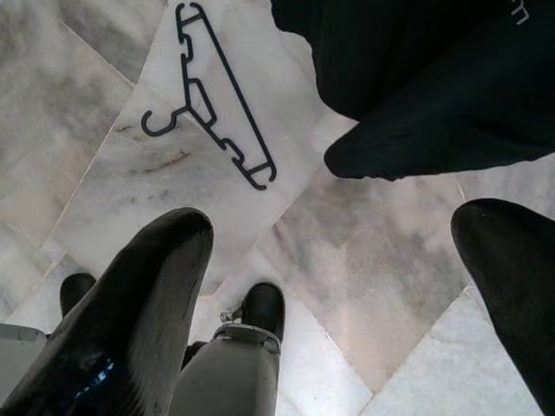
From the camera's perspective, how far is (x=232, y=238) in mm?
638

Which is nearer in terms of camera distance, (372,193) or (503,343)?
(503,343)

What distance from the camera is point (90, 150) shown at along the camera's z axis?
0.659 meters

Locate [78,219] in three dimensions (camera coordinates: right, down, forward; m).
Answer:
(-0.341, 0.021, 0.648)

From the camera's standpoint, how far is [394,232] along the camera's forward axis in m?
0.634

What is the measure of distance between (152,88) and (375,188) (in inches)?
16.66

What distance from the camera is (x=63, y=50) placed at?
2.224 ft

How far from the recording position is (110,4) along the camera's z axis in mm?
683

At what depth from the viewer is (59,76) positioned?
2.210ft

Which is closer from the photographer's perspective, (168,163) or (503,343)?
(503,343)

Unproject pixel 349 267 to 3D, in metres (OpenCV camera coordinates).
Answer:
(0.119, 0.098, 0.631)

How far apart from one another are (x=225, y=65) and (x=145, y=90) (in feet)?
0.484

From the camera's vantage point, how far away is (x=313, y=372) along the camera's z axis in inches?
24.36

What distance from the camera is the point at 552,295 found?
6.8 centimetres

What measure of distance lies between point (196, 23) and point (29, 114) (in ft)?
1.107

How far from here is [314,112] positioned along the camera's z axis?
0.652 m

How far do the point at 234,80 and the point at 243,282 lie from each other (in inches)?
13.59

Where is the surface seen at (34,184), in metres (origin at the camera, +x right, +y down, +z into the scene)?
(-0.423, -0.040, 0.655)

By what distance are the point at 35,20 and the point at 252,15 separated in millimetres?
397

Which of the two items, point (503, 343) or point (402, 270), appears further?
point (402, 270)

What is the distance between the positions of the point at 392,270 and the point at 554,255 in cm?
58.5
